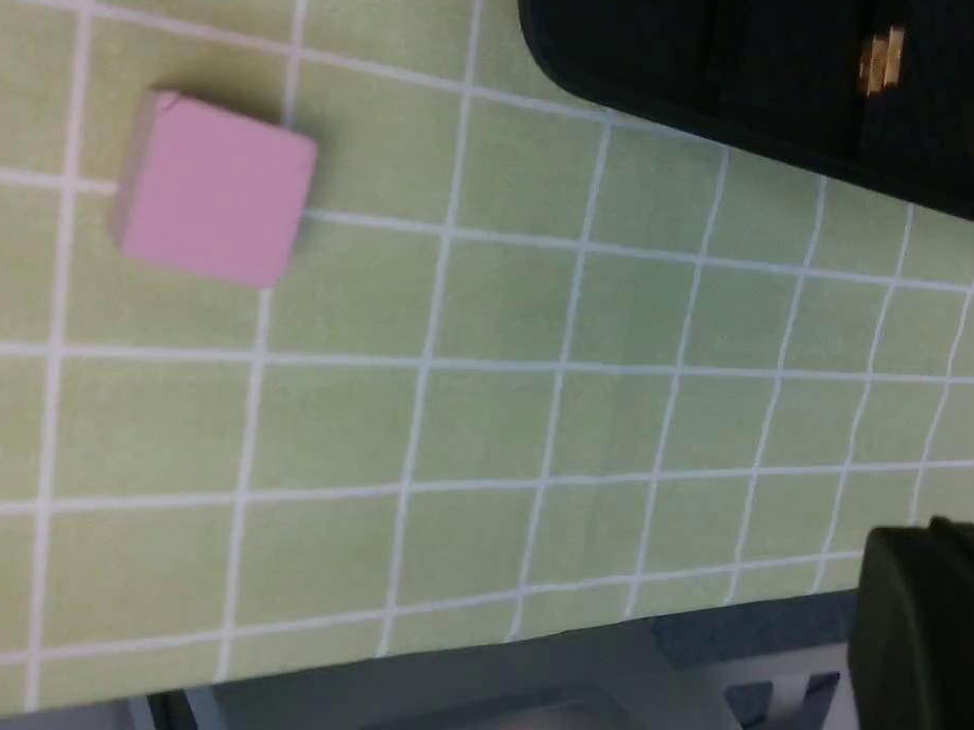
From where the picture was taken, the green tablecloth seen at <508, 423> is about 0.30 meters away.
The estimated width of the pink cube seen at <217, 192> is 0.04 meters.
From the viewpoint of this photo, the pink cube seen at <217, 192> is 0.21 meters away.
